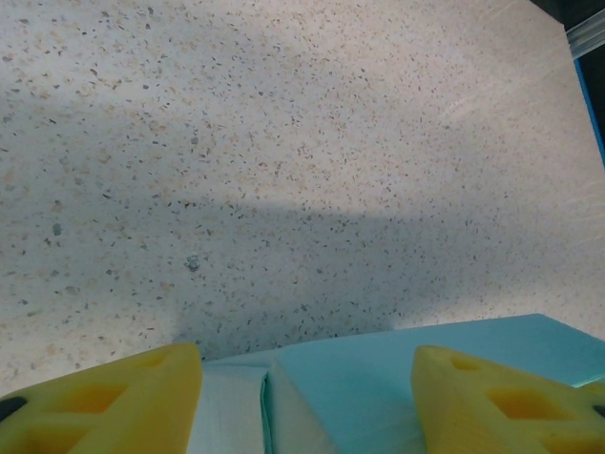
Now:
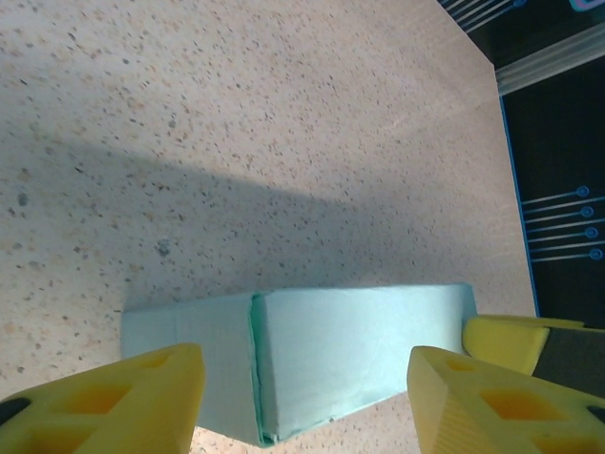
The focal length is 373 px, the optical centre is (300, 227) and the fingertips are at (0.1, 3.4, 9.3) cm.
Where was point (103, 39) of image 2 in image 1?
[123, 69]
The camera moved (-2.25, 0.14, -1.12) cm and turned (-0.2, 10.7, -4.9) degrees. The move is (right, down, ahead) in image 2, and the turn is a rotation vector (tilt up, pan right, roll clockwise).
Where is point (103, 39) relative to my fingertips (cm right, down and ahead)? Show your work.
Same point in image 1: (123, 69)
Lens distortion: small
Without the rotation = (123, 69) rotated by (0.2, -10.7, 4.9) degrees = (45, 30)
Shift in x = 45 - 103 = -58 px
Pixels from centre = 45 - 300 = -255 px
Depth = (focal length * move right - pixels from centre * move ahead) / shift = (373 * (-2.25) - (-255) * (-1.12)) / (-58) = (-839.25 - 285.6) / (-58) = -1124.85 / (-58) = 19.4 cm
Right of the camera ~ -10.4 cm
Down from the camera ~ -10.0 cm
From the fingertips = (right, down, depth) - fingertips = (-10.4, -10.0, 19.4) - (0.1, 3.4, 9.3) = (-10.5, -13.4, 10.1) cm
Between the fingers? no
